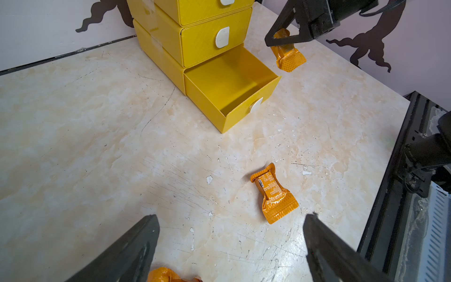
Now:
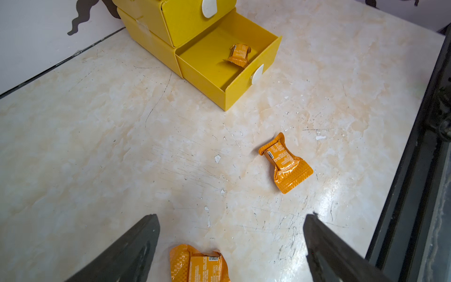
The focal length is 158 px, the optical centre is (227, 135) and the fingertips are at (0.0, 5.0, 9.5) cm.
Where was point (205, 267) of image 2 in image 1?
out of view
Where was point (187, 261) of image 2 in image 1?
out of view
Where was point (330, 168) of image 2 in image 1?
[313, 203]
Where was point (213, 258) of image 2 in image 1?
out of view
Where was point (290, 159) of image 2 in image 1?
[279, 190]
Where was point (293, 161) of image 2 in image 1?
[281, 192]
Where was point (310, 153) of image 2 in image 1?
[297, 187]
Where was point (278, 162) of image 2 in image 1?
[267, 192]
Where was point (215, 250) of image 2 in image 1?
[196, 277]
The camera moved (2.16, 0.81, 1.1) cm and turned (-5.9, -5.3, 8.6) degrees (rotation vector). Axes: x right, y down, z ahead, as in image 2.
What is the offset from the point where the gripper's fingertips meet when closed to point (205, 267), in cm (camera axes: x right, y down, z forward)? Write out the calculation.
Match in image 1: out of view, so can't triangulate
Estimated depth ≈ 20.6 cm
Right of the camera ≈ -2.9 cm
Down from the camera ≈ 16.2 cm
From the fingertips = (right, down, depth) − fingertips = (-2.9, 16.2, 20.6) − (0.0, 5.0, 9.5) = (-2.9, 11.2, 11.1) cm
Between the fingers? no
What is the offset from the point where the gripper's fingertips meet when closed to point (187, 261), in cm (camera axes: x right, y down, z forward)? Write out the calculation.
Match in image 1: out of view, so can't triangulate
Estimated depth ≈ 21.3 cm
Right of the camera ≈ -5.3 cm
Down from the camera ≈ 16.0 cm
From the fingertips = (right, down, depth) − fingertips = (-5.3, 16.0, 21.3) − (0.0, 5.0, 9.5) = (-5.3, 11.0, 11.8) cm
Between the fingers? no
